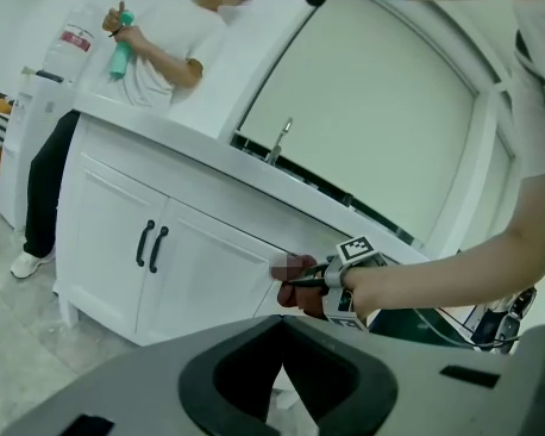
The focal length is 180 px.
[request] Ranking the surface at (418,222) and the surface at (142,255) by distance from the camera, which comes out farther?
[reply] The surface at (418,222).
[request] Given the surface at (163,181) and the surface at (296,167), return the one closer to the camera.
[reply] The surface at (163,181).
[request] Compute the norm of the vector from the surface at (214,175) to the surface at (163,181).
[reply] 0.111 metres.
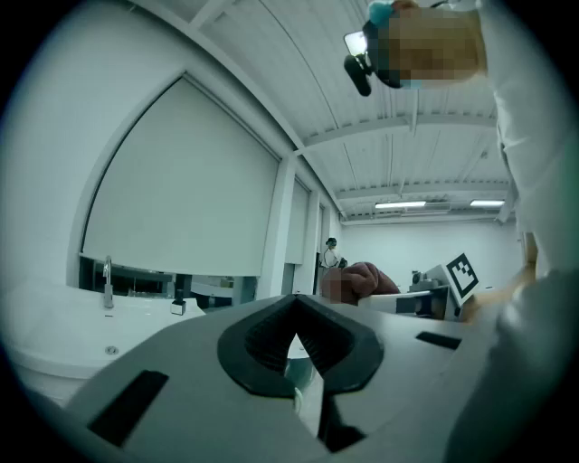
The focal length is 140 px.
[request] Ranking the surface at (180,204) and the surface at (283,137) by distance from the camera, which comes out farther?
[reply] The surface at (283,137).
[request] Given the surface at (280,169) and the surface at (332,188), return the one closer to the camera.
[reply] The surface at (280,169).
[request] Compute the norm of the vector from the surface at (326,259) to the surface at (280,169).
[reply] 1.703 metres.
